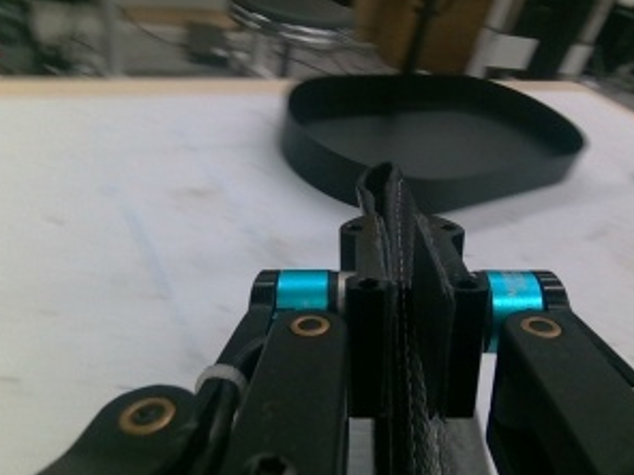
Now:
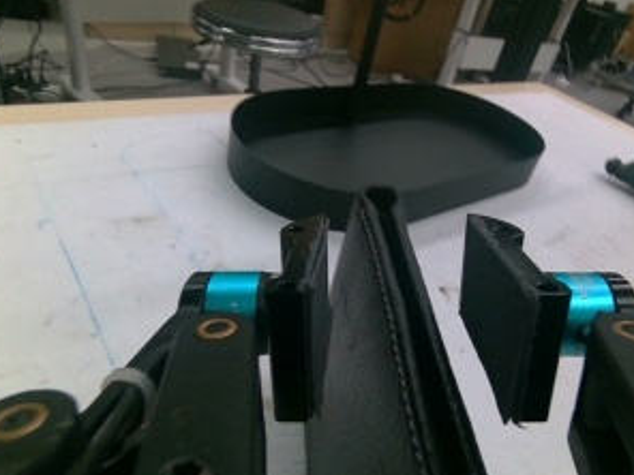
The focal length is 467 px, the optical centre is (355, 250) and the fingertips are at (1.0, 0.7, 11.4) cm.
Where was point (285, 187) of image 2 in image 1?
[341, 169]
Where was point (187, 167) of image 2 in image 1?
[239, 146]
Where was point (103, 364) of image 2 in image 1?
[176, 326]
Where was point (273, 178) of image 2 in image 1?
[328, 160]
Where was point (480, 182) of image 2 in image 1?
[518, 176]
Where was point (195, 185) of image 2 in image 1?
[248, 162]
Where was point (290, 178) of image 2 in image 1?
[346, 161]
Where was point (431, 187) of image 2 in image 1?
[471, 177]
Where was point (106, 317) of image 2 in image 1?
[175, 282]
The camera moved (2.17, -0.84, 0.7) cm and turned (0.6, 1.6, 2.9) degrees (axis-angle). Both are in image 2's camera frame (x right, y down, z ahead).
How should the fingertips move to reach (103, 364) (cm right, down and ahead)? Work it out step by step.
In image 1: (176, 326)
Lens distortion: small
With the camera's turn undone = (176, 326) rotated by (-0.6, -1.6, -2.9) degrees = (165, 341)
Disparity in x = 165 - 103 = 62 px
Pixels from centre = 165 - 355 = -190 px
Depth = (focal length × move right - pixels from centre × move ahead) / disparity = (467 × 2.17 - (-190) × 0.7) / 62 = (1013.39 - (-133)) / 62 = 1146.39 / 62 = 18.5 cm
Right of the camera = (x - centre x) × depth / focal length = (103 - 355) × 18.5 / 467 = -10.0 cm
Down from the camera = (y - centre y) × depth / focal length = (364 - 250) × 18.5 / 467 = 4.5 cm
From the fingertips = (right, down, depth) - fingertips = (-10.0, 4.5, 18.5) - (1.0, 0.7, 11.4) = (-11.0, 3.8, 7.1) cm
Between the fingers? no
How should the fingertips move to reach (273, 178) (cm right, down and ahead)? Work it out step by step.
In image 1: (328, 160)
Lens distortion: small
With the camera's turn undone = (328, 160) rotated by (-0.6, -1.6, -2.9) degrees = (311, 167)
Disparity in x = 311 - 273 = 38 px
Pixels from centre = 311 - 355 = -44 px
Depth = (focal length × move right - pixels from centre × move ahead) / disparity = (467 × 2.17 - (-44) × 0.7) / 38 = (1013.39 - (-30.8)) / 38 = 1044.19 / 38 = 27.5 cm
Right of the camera = (x - centre x) × depth / focal length = (273 - 355) × 27.5 / 467 = -4.8 cm
Down from the camera = (y - centre y) × depth / focal length = (178 - 250) × 27.5 / 467 = -4.2 cm
From the fingertips = (right, down, depth) - fingertips = (-4.8, -4.2, 27.5) - (1.0, 0.7, 11.4) = (-5.8, -4.9, 16.1) cm
Between the fingers? no
